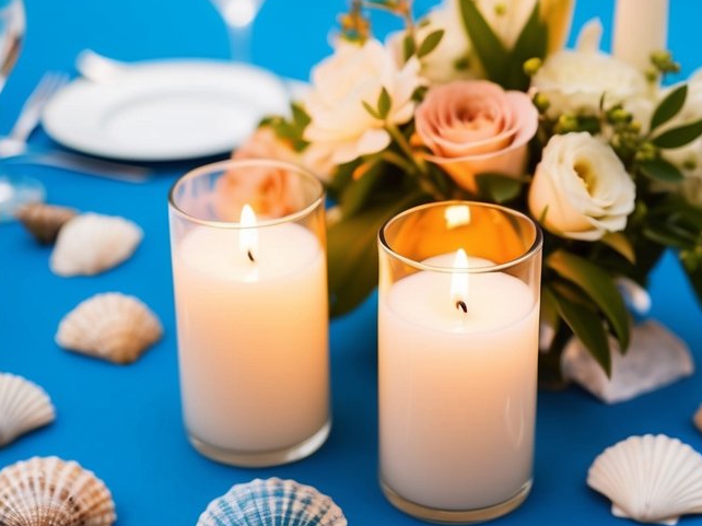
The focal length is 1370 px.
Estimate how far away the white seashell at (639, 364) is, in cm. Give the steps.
Edge pixels: (564, 379), (687, 347)
Actual span ≈ 10.4 cm
Span in pixels = √((687 − 564)² + (379 − 347)²) = 127 px
Depth = focal length × actual span / span in pixels = 1370 × 10.4 / 127 = 112.2 cm
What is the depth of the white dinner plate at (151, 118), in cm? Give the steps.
Edge pixels: (42, 117), (288, 106)
Actual span ≈ 27.8 cm
Span in pixels = √((288 − 42)² + (117 − 106)²) = 246 px
Depth = focal length × actual span / span in pixels = 1370 × 27.8 / 246 = 154.8 cm
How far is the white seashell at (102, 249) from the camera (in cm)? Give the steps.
Edge pixels: (53, 245), (139, 245)
Actual span ≈ 8.0 cm
Span in pixels = 139 − 53 = 86 px
Depth = focal length × actual span / span in pixels = 1370 × 8.0 / 86 = 127.4 cm
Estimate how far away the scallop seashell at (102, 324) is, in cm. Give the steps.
Edge pixels: (57, 329), (162, 329)
Actual span ≈ 8.9 cm
Span in pixels = 162 − 57 = 105 px
Depth = focal length × actual span / span in pixels = 1370 × 8.9 / 105 = 116.1 cm
